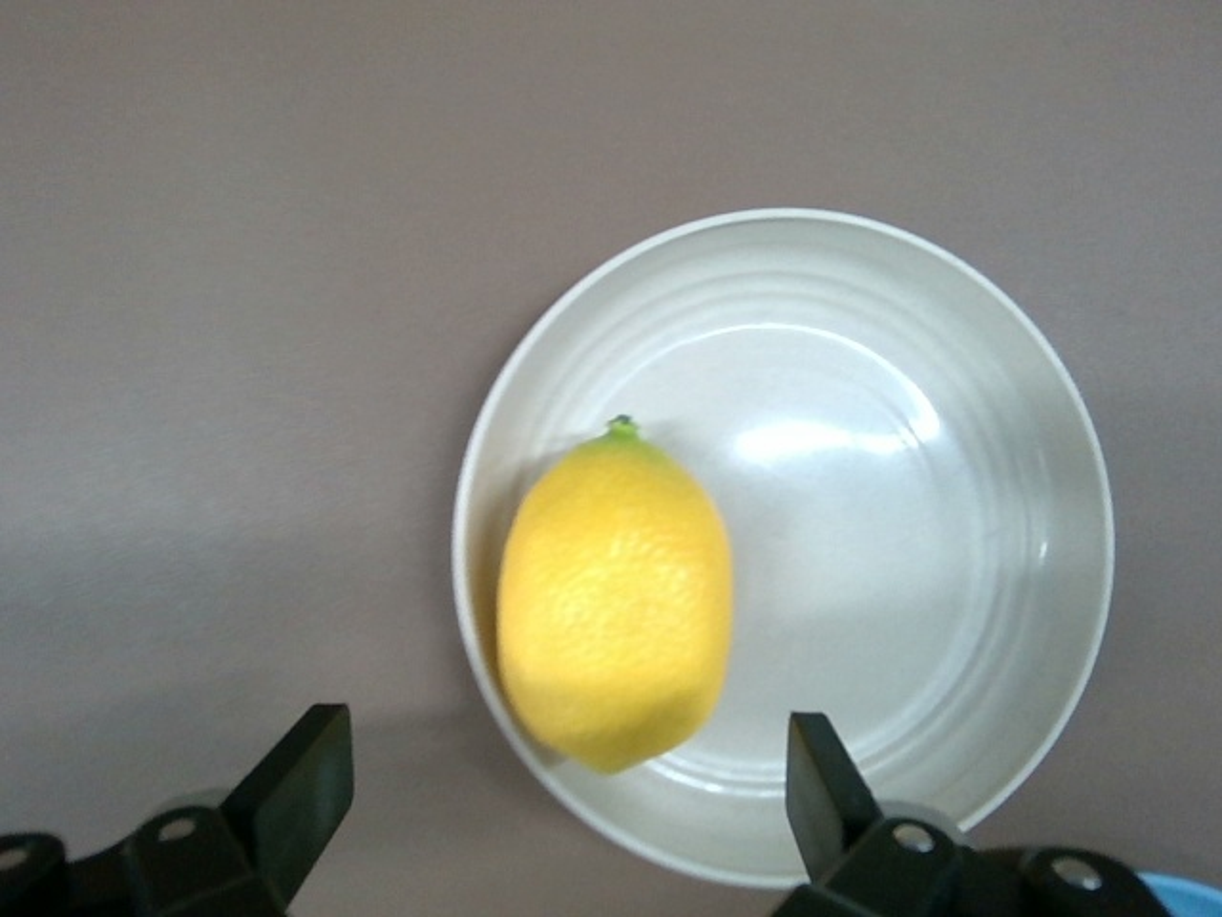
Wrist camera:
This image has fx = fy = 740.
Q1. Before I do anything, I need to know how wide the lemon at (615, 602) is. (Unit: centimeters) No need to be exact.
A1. Approximately 6 cm.

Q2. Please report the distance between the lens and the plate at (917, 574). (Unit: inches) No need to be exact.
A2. Approximately 9 in.

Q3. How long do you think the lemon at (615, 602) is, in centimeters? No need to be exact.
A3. Approximately 9 cm.

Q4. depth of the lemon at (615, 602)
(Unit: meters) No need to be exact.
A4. Approximately 0.17 m.

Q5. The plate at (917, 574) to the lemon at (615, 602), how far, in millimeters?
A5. Approximately 115 mm.

